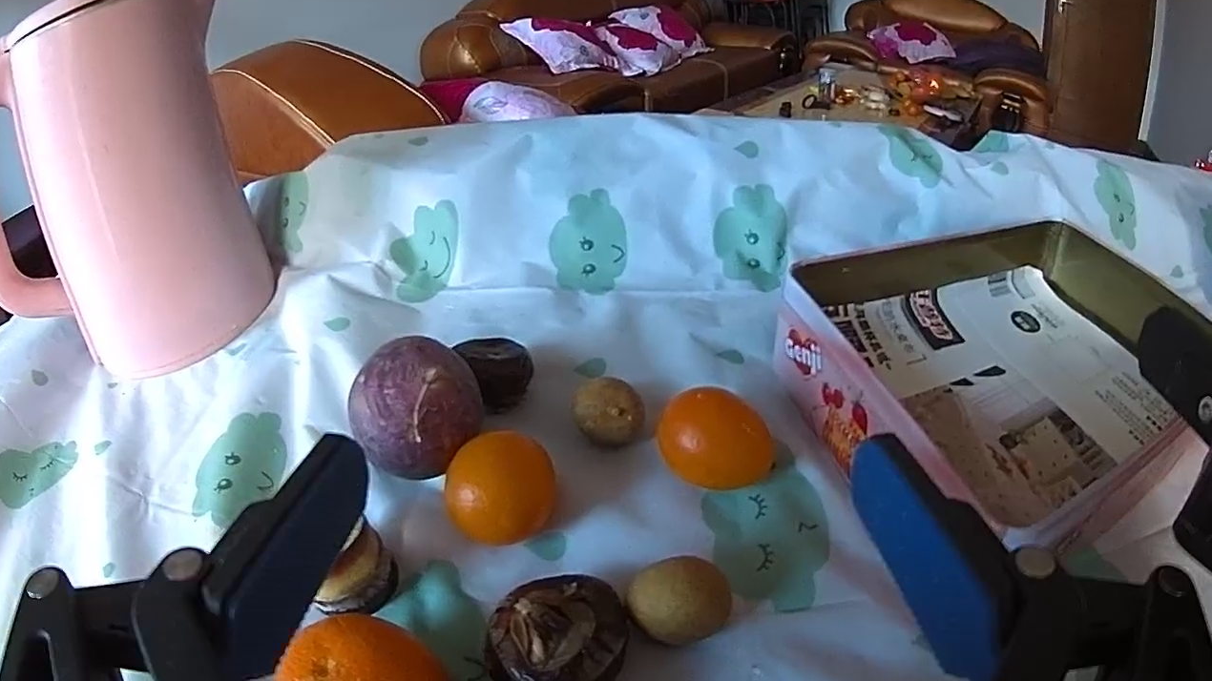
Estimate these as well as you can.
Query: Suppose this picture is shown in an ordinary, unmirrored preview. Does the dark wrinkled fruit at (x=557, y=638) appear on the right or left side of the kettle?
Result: right
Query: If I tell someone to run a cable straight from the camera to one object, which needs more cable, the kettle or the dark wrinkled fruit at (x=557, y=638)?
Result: the kettle
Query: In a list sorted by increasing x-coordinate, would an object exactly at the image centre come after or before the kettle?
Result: after
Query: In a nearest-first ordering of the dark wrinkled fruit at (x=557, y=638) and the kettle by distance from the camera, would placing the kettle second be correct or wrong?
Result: correct
